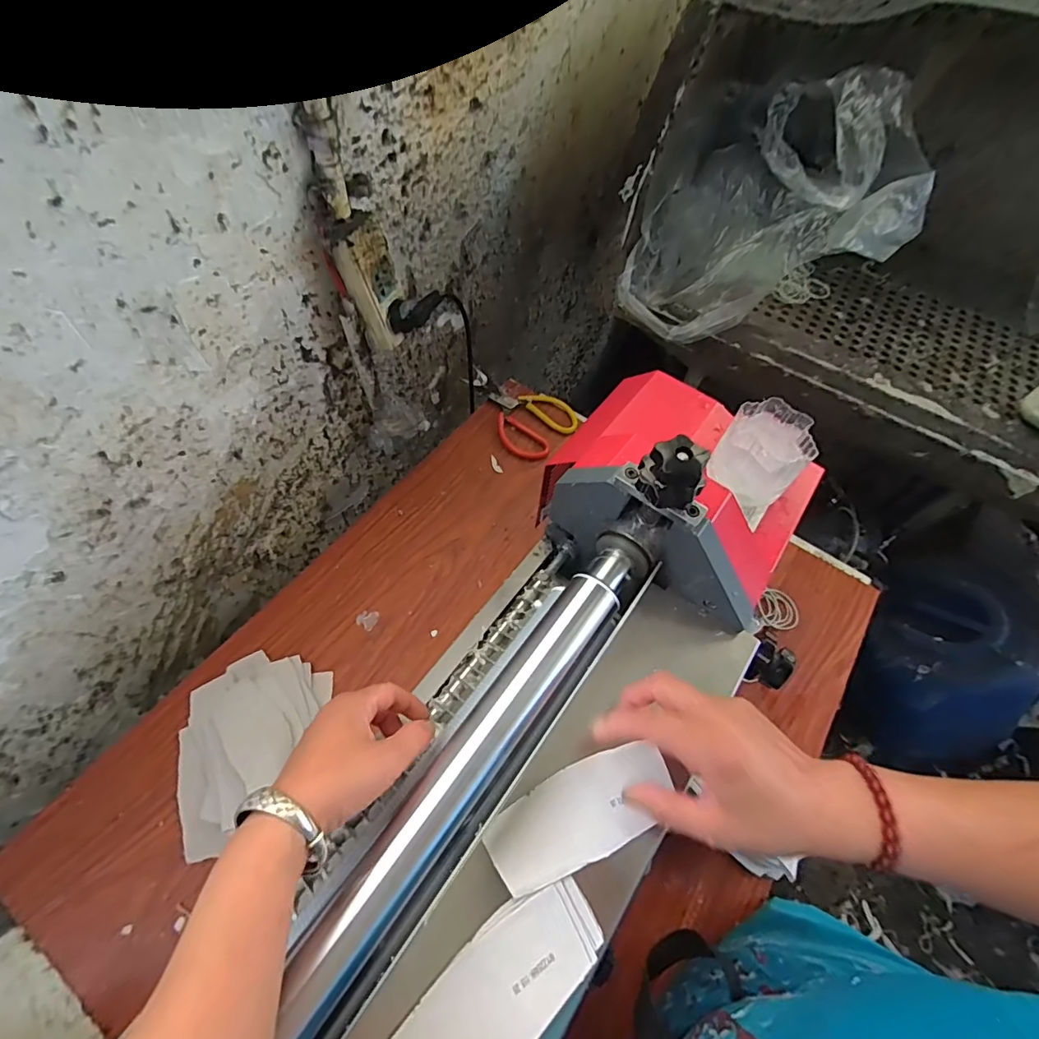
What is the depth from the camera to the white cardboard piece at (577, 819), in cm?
34.1
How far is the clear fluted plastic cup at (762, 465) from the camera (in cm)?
46.3
